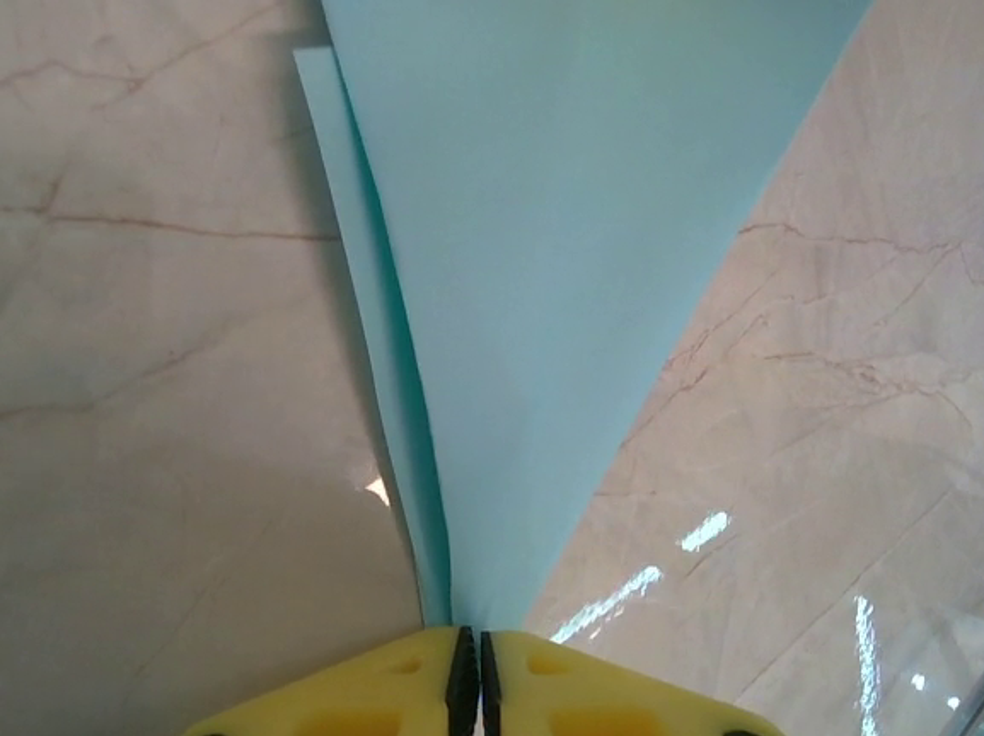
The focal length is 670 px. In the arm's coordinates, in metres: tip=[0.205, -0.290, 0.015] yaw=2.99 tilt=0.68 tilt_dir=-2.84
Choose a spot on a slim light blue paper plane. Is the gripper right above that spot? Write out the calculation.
Slim light blue paper plane: pixel (548, 166)
Going straight down, the gripper lands at: (463, 656)
Offset right in the image ~ 0.012 m
Offset up in the image ~ 0.068 m
Image right, in the arm's axes = (cos(yaw), sin(yaw)) = (cos(2.99), sin(2.99)) = (-0.989, 0.151)
Image up, in the arm's axes = (-sin(yaw), cos(yaw)) = (-0.151, -0.989)
Move = offset right * image right + offset up * image up = 0.012 * (-0.989, 0.151) + 0.068 * (-0.151, -0.989) = (-0.022, -0.065) m
Goal = tip + move = (0.205, -0.290) + (-0.022, -0.065) = (0.183, -0.355) m
Length of the move = sqrt((-0.022)**2 + (-0.065)**2) = 0.069 m
Lined up (within 0.02 m)? 0.069 >= 0.02, so no
